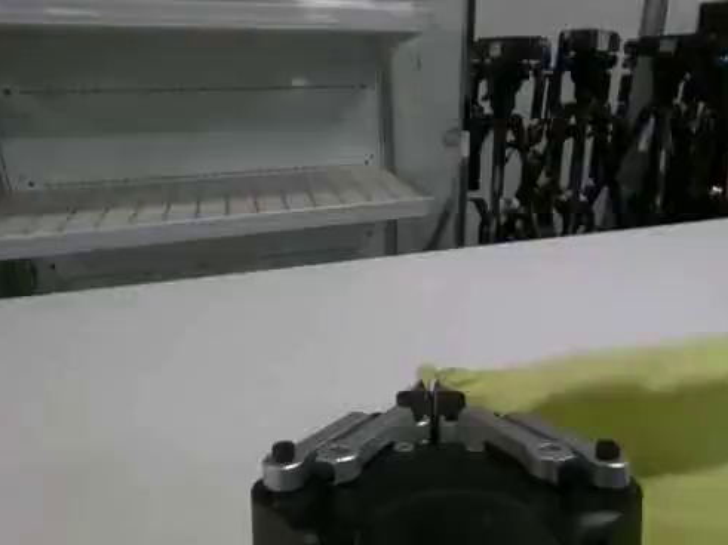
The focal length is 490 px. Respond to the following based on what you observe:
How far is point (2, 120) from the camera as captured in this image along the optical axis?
1.118 metres

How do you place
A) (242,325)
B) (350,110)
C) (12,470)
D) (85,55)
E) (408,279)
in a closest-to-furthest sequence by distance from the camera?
(12,470), (242,325), (408,279), (85,55), (350,110)

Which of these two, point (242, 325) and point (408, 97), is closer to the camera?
point (242, 325)

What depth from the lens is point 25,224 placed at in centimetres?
95.3

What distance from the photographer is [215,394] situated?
1.128ft

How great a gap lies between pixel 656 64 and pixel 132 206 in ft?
4.542

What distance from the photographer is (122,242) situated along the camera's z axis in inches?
36.19

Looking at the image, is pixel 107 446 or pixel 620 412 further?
pixel 107 446

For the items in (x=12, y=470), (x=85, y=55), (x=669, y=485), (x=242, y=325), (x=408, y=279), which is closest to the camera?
(x=669, y=485)

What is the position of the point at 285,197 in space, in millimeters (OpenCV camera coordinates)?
(-169, -163, 1086)

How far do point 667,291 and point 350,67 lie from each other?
1.021 m

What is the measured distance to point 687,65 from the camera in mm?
1262

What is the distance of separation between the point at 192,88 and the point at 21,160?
0.407 m

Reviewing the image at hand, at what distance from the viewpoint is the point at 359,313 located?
44.7cm

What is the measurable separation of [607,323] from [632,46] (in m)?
1.317

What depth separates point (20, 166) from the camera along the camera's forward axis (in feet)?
3.784

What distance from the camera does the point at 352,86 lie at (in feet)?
4.205

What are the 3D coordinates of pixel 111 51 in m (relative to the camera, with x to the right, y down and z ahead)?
(-0.554, -0.490, 1.124)

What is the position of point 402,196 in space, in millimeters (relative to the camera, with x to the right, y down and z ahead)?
(88, -170, 1096)

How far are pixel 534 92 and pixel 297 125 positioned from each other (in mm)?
591

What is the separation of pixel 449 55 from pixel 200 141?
25.89 inches

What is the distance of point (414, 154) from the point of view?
44.52 inches
